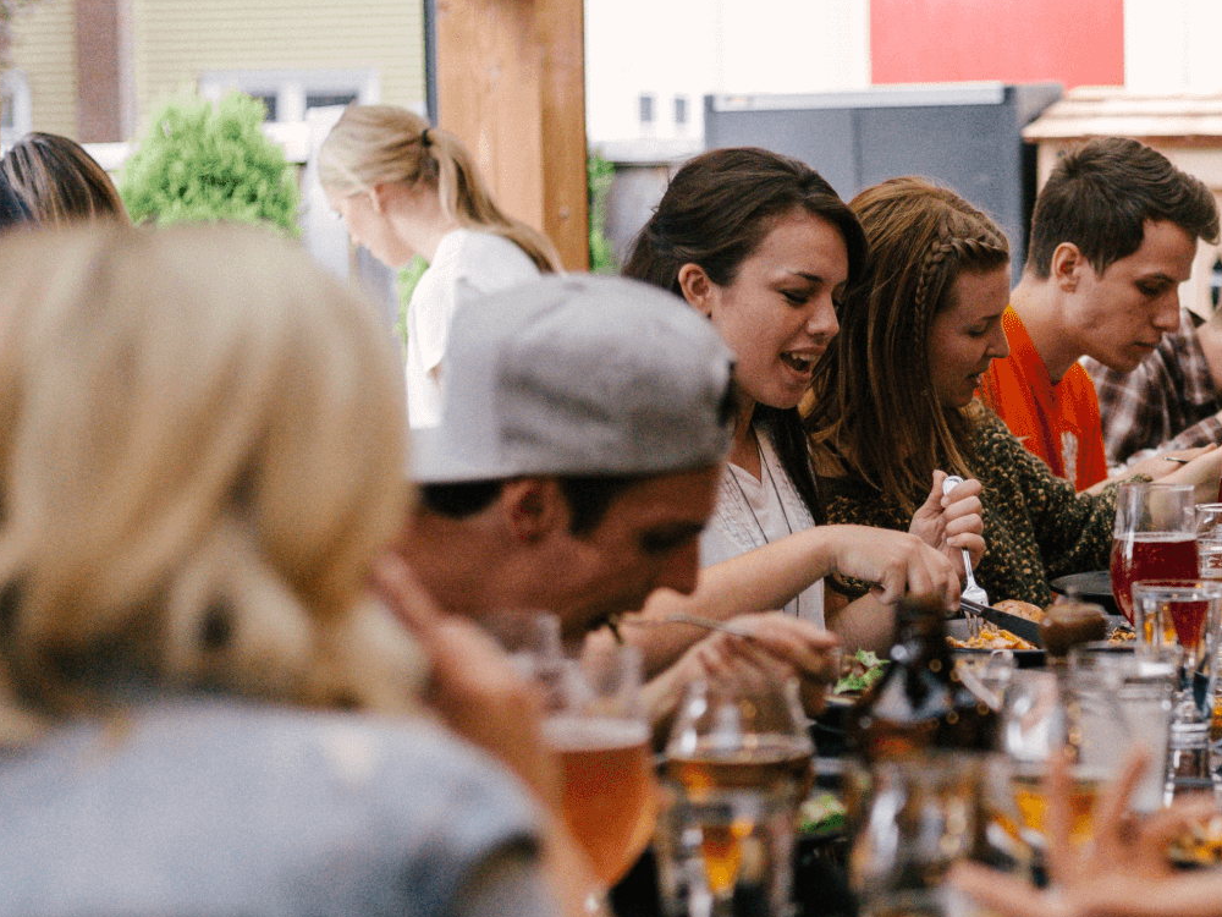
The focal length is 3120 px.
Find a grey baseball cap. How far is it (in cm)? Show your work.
Position in the image: (577, 384)
Edge pixels: (412, 430), (731, 368)
Apparent span = √((731 − 412)² + (430 − 368)²) = 325 px
True span ≈ 21.5 cm
Depth = focal length × true span / apparent span = 3120 × 21.5 / 325 = 206.4 cm
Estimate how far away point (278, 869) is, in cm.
140.6
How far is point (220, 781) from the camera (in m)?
1.42
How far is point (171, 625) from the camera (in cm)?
143.7
